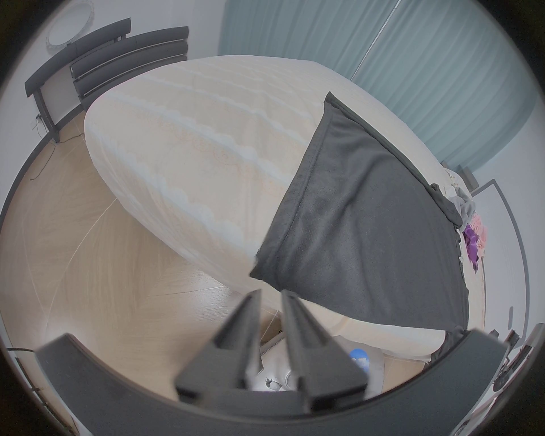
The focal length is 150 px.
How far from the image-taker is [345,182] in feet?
0.527

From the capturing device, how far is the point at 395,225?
6.47 inches

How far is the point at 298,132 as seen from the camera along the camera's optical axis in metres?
0.186

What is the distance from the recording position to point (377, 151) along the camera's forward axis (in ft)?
0.788

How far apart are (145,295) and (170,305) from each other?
0.096 meters

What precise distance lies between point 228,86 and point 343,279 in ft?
1.096

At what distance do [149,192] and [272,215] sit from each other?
5.11 inches

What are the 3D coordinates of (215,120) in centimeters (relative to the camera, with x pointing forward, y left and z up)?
(15.2, 6.8, 11.8)

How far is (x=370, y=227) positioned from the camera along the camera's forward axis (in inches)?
5.73

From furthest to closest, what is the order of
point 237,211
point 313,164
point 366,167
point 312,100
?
point 312,100 → point 366,167 → point 313,164 → point 237,211

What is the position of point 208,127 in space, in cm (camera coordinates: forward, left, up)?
(14.5, 7.2, 10.3)

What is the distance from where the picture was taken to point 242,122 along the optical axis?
0.162 meters

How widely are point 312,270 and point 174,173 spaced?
0.152 m

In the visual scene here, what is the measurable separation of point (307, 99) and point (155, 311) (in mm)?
736

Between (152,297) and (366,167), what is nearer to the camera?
(366,167)

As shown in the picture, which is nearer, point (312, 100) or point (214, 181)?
point (214, 181)

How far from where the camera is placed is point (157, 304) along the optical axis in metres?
0.370

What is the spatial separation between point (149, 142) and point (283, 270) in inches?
7.51

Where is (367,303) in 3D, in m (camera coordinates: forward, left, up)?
(0.120, -0.096, -0.085)

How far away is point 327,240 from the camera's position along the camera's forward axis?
0.408 feet

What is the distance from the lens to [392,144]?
0.958ft

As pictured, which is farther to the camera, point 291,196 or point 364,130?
point 364,130

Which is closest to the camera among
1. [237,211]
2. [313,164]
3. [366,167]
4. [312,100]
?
[237,211]
